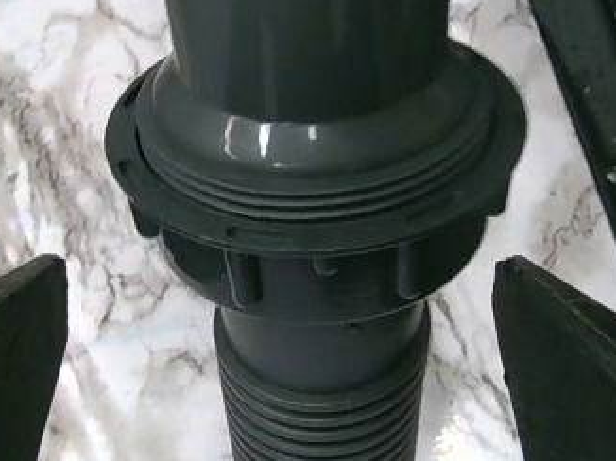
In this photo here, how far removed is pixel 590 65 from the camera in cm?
32.2

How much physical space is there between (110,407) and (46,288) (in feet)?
0.838

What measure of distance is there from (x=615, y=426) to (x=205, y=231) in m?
0.059

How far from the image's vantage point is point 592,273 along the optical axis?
1.045ft

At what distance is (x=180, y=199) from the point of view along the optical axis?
10.9 cm

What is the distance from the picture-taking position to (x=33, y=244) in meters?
0.389

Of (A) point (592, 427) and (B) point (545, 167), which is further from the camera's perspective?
(B) point (545, 167)

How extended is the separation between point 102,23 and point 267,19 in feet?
1.025

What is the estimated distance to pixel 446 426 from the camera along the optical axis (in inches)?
13.16

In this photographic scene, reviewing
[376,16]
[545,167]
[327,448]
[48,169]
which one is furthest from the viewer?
[48,169]

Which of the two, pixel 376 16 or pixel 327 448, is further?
pixel 327 448

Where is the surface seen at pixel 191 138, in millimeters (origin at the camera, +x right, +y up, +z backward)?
(-17, 14, -109)

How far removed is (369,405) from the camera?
0.149 metres

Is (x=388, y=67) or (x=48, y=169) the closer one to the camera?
(x=388, y=67)

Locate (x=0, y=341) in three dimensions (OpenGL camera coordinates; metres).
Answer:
(-0.049, -0.017, -0.118)

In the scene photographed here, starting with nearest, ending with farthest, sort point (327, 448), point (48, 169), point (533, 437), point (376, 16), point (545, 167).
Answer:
point (376, 16) → point (533, 437) → point (327, 448) → point (545, 167) → point (48, 169)

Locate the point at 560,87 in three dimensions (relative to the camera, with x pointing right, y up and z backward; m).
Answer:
(0.112, 0.064, -0.324)

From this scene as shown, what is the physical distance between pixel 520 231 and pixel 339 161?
24.0cm

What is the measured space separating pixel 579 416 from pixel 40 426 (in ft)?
0.300

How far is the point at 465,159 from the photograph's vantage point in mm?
107

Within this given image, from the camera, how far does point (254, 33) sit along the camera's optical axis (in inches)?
3.78

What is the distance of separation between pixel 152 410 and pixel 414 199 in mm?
297

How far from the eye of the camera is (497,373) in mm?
329
